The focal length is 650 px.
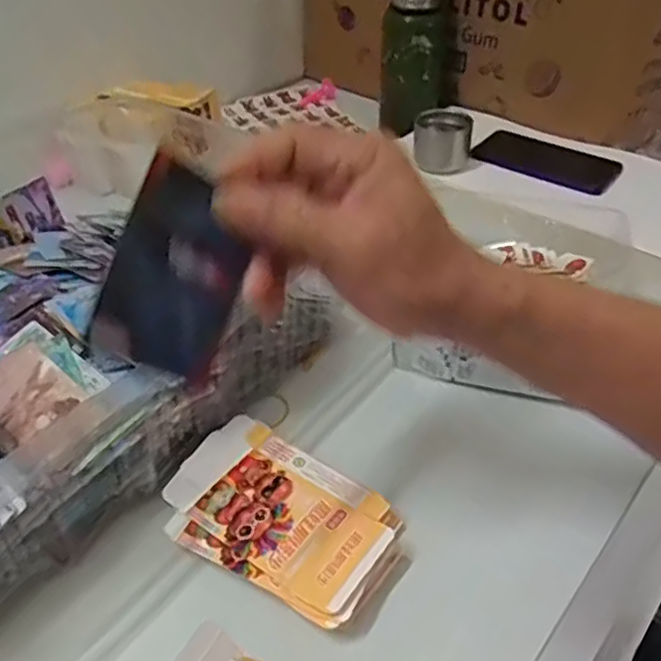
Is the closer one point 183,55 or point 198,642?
point 198,642

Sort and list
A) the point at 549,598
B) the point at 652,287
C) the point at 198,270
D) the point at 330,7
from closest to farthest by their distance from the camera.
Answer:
the point at 198,270 < the point at 549,598 < the point at 652,287 < the point at 330,7

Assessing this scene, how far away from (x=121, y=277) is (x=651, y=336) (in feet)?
0.79

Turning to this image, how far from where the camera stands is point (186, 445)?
449 millimetres

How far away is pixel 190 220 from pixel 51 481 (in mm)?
187

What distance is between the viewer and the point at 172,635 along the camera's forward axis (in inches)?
14.93

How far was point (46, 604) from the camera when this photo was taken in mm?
389

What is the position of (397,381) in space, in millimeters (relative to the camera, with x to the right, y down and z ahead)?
(54, 41, 522)

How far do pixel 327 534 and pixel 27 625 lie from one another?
18.2 cm

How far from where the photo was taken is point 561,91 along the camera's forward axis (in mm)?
1054

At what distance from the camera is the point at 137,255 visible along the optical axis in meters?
0.25

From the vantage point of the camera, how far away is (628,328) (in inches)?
12.02

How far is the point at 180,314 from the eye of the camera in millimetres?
267

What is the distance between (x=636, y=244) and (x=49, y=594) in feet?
1.91

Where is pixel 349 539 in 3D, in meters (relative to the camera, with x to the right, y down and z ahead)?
(0.012, 0.124, 0.384)

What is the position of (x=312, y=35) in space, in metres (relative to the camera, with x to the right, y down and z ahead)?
(-0.029, -0.471, 1.035)

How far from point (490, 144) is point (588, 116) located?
392 millimetres

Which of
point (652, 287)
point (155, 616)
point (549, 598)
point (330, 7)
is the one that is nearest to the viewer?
point (155, 616)

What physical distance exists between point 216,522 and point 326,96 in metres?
0.78

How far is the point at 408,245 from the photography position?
0.28 m

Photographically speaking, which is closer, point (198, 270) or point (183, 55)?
point (198, 270)

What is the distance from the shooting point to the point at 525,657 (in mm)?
416
